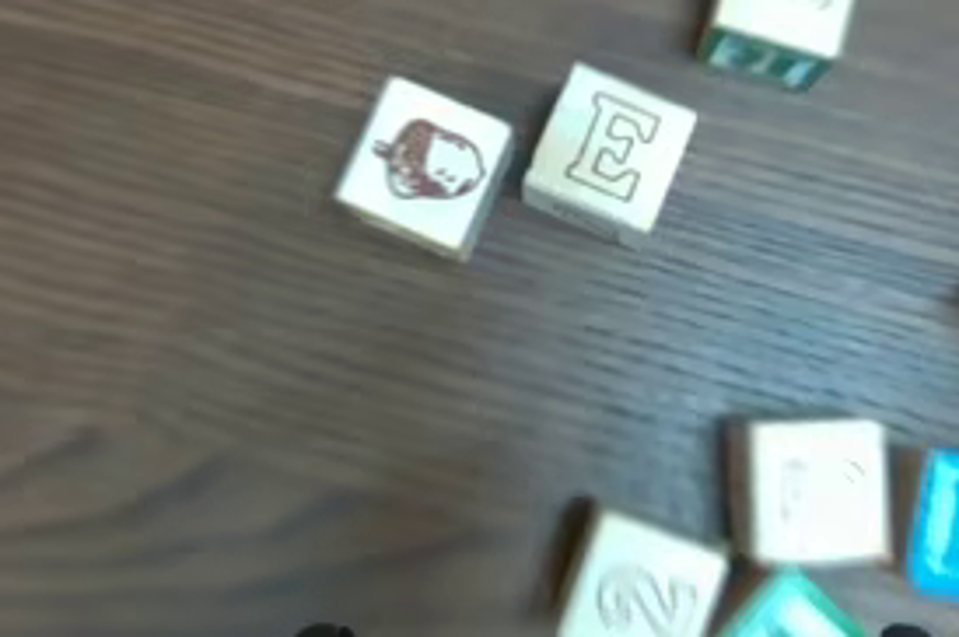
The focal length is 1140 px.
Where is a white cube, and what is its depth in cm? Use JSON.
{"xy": [610, 148], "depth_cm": 25.3}
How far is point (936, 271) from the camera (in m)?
0.285
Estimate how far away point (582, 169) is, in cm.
25.2
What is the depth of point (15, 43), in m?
0.279
